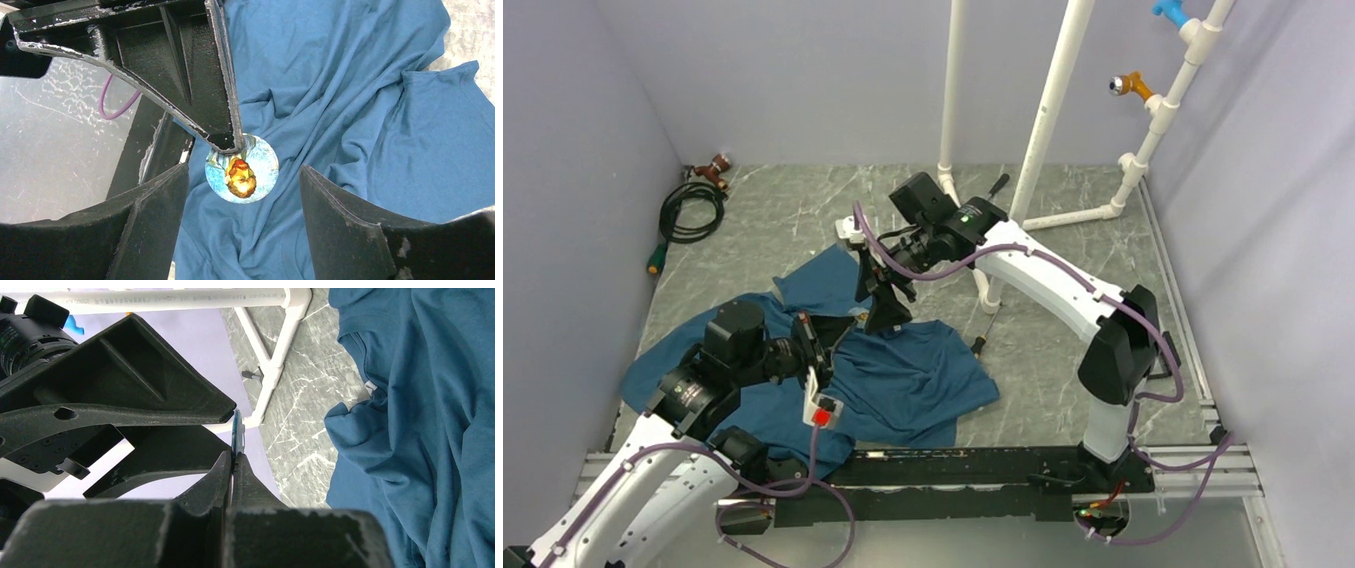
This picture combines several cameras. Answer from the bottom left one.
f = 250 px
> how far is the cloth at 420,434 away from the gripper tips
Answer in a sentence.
The cloth at 420,434 is located 23.5 cm from the end effector's fingertips.
